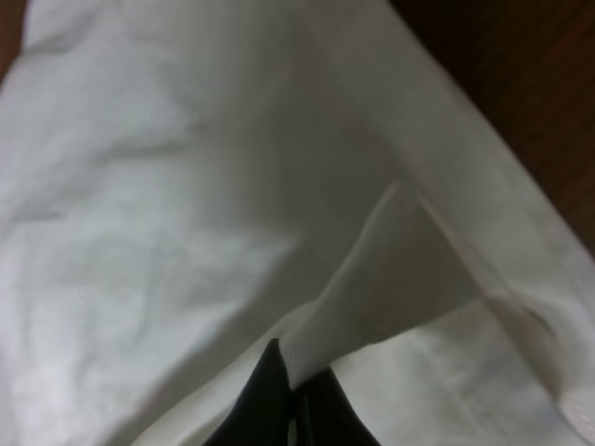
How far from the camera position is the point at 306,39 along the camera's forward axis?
11.6cm

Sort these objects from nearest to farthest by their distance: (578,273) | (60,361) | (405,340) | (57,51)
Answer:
(578,273) → (405,340) → (57,51) → (60,361)

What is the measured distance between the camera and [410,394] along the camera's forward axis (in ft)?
0.40

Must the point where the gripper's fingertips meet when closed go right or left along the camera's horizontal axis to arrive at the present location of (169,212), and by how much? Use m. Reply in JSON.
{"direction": "left", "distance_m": 0.045}

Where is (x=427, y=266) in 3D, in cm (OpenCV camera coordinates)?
(3.6, 1.2, 11.4)

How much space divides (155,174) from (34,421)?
154 millimetres

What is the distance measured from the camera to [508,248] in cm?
10.4

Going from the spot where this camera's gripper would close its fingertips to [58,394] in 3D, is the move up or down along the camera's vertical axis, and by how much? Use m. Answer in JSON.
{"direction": "down", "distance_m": 0.047}

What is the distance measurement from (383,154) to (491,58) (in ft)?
0.11

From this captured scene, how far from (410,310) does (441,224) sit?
0.088 feet

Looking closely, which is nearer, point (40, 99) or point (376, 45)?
point (376, 45)

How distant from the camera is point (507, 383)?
0.364 feet

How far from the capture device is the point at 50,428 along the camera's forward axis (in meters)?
0.20

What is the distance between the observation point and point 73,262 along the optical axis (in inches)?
6.65

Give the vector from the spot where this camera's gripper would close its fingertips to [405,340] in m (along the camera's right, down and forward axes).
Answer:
(0.034, 0.001, 0.025)

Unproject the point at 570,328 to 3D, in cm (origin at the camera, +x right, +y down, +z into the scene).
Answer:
(6.9, 2.7, 10.2)

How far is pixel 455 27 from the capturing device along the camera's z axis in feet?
0.33

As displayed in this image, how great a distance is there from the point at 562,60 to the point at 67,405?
0.23 metres

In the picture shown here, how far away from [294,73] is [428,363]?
9.5 cm

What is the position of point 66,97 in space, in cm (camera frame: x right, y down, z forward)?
(-8.9, -4.8, 15.2)

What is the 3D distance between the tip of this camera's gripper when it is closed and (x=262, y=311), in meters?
0.04

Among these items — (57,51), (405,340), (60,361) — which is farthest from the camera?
(60,361)

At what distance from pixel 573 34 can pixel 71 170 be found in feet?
0.55

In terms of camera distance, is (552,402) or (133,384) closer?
(552,402)

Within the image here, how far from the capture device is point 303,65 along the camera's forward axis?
118mm

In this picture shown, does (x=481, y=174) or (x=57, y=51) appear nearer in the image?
(x=481, y=174)

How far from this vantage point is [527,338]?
0.11 m
